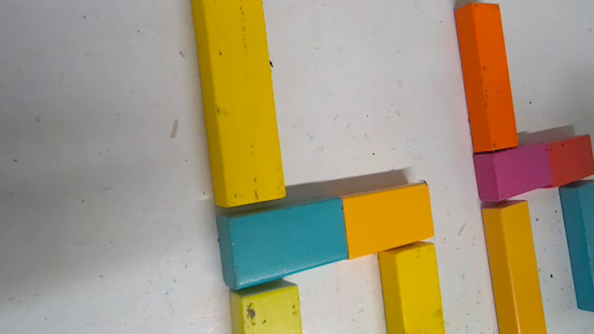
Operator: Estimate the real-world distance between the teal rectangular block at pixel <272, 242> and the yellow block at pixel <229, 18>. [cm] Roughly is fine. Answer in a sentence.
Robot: The distance of the teal rectangular block at pixel <272, 242> from the yellow block at pixel <229, 18> is about 9 cm.
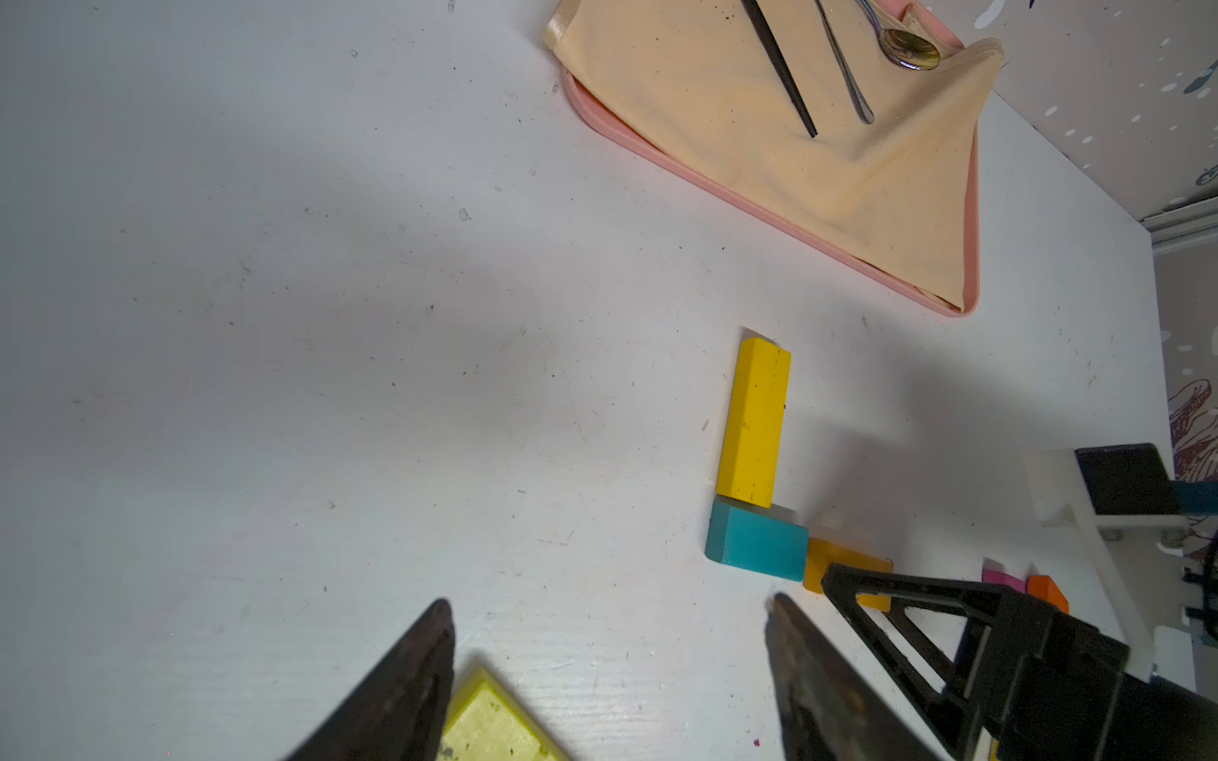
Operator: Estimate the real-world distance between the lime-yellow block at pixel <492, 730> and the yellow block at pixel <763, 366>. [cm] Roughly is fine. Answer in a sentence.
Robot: The distance of the lime-yellow block at pixel <492, 730> from the yellow block at pixel <763, 366> is about 22 cm.
